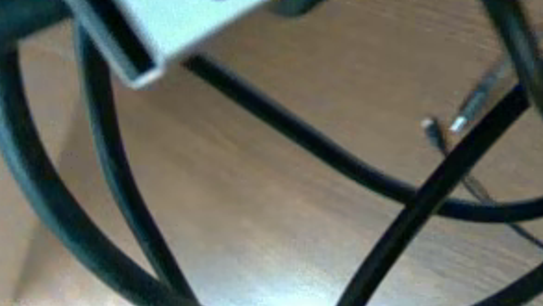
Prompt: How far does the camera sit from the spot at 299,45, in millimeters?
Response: 594mm

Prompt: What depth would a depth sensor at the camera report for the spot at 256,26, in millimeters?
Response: 651mm

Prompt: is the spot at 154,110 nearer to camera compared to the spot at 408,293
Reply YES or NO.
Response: NO

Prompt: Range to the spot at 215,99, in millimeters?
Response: 679mm

